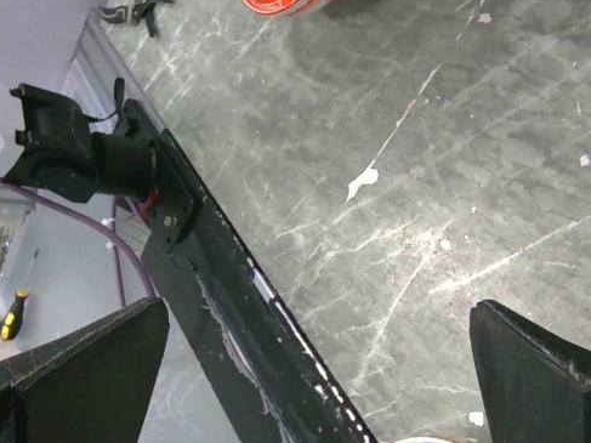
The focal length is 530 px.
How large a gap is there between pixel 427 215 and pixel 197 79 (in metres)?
0.312

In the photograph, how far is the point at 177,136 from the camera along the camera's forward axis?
0.568 meters

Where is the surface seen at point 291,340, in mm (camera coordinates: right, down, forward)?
(-2, 95, 418)

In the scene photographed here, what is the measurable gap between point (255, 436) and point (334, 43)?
0.325m

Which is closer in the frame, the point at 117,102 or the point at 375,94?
the point at 375,94

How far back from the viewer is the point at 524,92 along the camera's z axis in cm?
29.8

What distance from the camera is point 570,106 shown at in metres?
0.279

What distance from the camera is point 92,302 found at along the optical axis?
0.676 meters

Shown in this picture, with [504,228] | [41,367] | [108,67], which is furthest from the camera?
[108,67]

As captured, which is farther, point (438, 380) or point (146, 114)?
point (146, 114)

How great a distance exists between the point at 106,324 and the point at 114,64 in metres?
0.631

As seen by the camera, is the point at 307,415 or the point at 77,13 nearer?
the point at 307,415

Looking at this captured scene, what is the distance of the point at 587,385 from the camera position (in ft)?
0.256

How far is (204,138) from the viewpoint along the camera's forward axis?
530 mm

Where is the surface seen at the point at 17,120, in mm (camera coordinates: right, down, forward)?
(-235, -85, 470)

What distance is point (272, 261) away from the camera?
44.5 cm

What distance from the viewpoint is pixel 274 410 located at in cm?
42.1

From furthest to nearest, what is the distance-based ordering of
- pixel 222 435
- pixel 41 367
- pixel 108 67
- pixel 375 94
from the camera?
pixel 108 67 → pixel 222 435 → pixel 375 94 → pixel 41 367

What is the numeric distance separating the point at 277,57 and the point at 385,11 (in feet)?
0.377

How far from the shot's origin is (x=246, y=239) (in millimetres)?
472

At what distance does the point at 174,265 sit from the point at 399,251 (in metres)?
0.275

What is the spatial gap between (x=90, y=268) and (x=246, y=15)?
14.96 inches

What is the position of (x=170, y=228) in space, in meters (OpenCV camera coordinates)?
(-0.125, 0.008, 0.546)
